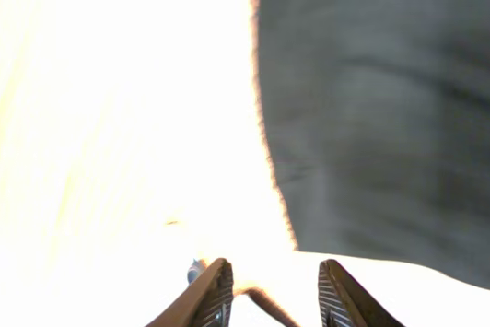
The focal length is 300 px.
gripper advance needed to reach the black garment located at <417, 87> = 8.8 cm.
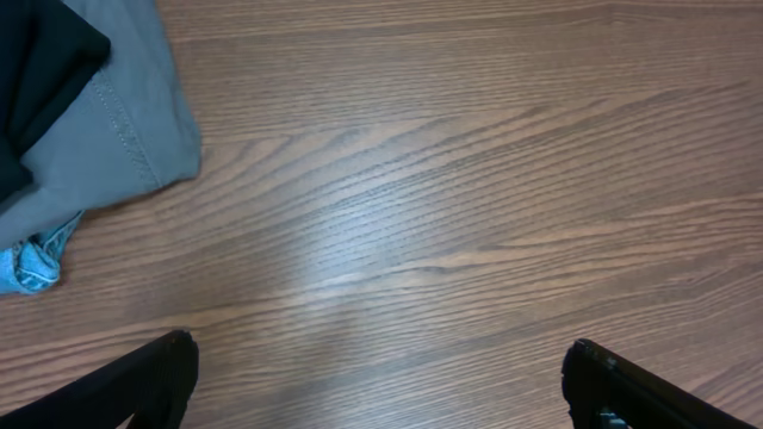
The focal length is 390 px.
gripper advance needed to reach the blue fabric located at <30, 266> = 12.7 cm.
